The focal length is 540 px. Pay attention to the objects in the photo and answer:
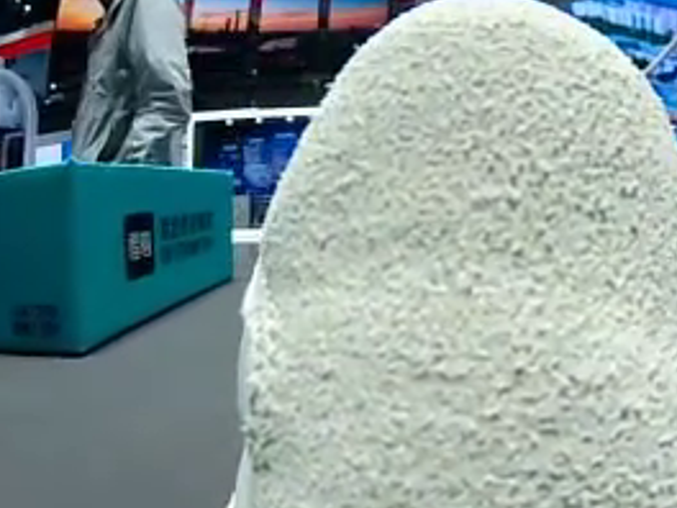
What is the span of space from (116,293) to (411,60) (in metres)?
0.417

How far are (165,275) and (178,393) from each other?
23.5 centimetres

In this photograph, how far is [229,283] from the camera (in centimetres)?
68.7

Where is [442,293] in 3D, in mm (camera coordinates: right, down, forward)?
(10, 4, 53)

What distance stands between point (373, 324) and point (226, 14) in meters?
6.104

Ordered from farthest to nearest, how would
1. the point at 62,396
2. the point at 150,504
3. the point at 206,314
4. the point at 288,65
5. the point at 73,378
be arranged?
the point at 288,65, the point at 206,314, the point at 73,378, the point at 62,396, the point at 150,504

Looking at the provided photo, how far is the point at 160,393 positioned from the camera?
0.988 ft

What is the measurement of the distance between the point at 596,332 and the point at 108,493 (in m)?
0.203

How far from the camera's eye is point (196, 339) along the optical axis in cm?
41.9

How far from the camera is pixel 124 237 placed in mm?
440

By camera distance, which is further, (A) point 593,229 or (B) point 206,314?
(B) point 206,314

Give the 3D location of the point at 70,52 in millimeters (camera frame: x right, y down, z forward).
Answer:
(-3161, -2294, 5344)

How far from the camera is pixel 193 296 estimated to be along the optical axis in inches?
23.25

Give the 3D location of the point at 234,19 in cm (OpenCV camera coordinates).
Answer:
(-123.6, -250.4, 542.8)

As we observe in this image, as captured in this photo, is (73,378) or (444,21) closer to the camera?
(444,21)

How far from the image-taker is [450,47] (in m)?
0.059

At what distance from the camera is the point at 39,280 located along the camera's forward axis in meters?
0.372

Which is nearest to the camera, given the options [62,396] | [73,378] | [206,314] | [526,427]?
[526,427]

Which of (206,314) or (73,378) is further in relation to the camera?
(206,314)

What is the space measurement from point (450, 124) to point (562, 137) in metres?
0.012

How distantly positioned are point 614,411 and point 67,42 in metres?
6.646

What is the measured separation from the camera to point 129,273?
0.448m

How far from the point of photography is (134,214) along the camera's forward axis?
45.6 cm
